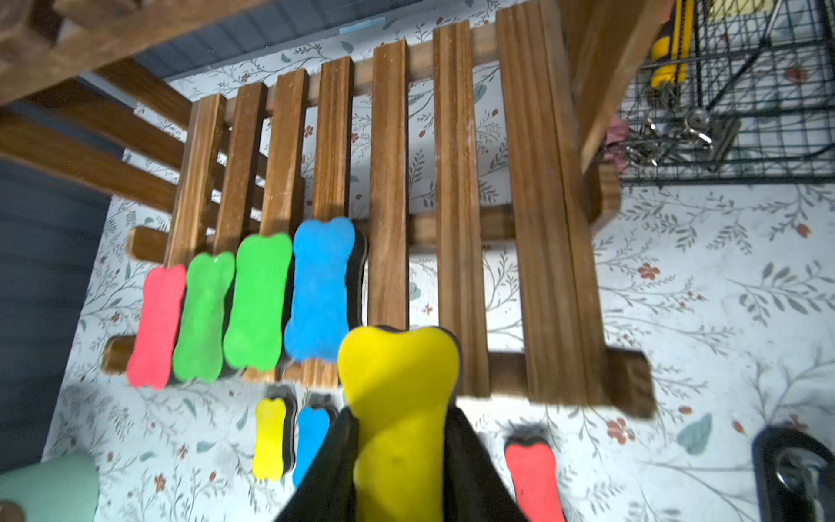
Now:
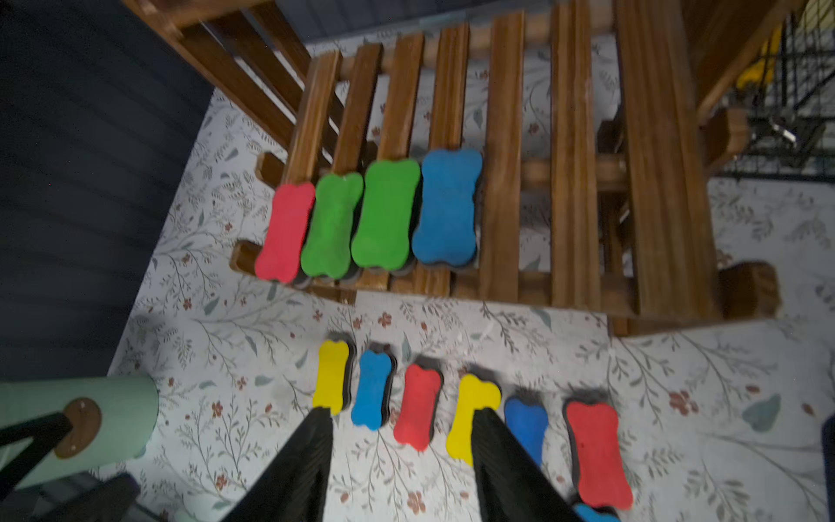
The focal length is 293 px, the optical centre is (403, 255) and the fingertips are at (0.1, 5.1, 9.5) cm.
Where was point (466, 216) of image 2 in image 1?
[339, 303]
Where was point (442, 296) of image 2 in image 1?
[331, 385]
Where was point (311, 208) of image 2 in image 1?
[182, 297]
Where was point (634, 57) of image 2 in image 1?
[516, 93]
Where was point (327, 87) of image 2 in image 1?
[209, 138]
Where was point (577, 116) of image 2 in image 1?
[460, 166]
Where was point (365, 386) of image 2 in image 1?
[304, 445]
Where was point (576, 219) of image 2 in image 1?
[462, 291]
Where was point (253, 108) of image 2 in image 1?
[108, 184]
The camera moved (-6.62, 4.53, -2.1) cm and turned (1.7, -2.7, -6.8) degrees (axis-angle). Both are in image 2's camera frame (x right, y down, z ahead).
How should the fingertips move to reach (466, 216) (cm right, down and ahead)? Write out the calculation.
In image 1: (339, 303)
Lens distortion: small
Corrected for the turn = (339, 303) rotated by (-1.7, 2.7, 6.8) degrees = (347, 304)
Parallax in x = 347 − 466 = -119 px
Pixels from centre = 347 − 403 = -56 px
Depth = (focal length × move right − pixels from centre × move ahead) / parallax = (293 × (-6.62) − (-56) × (-2.1)) / (-119) = (-1939.66 − 117.6) / (-119) = -2057.26 / (-119) = 17.3 cm
Right of the camera = (x − centre x) × depth / focal length = (466 − 403) × 17.3 / 293 = 3.7 cm
Down from the camera = (y − centre y) × depth / focal length = (216 − 255) × 17.3 / 293 = -2.3 cm
Offset = (right, down, depth) − fingertips = (3.7, -2.3, 17.3) − (0.1, 5.1, 9.5) = (3.6, -7.4, 7.8) cm
Is that point where the fingertips would close? no
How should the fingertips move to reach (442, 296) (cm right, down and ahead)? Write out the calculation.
In image 1: (331, 385)
Lens distortion: small
Corrected for the turn = (331, 385) rotated by (-1.7, 2.7, 6.8) degrees = (329, 385)
Parallax in x = 329 − 442 = -113 px
Pixels from centre = 329 − 403 = -74 px
Depth = (focal length × move right − pixels from centre × move ahead) / parallax = (293 × (-6.62) − (-74) × (-2.1)) / (-113) = (-1939.66 − 155.4) / (-113) = -2095.06 / (-113) = 18.5 cm
Right of the camera ≈ 2.4 cm
Down from the camera ≈ 2.4 cm
Offset = (right, down, depth) − fingertips = (2.4, 2.4, 18.5) − (0.1, 5.1, 9.5) = (2.3, -2.7, 9.0) cm
Is that point where the fingertips would close? no
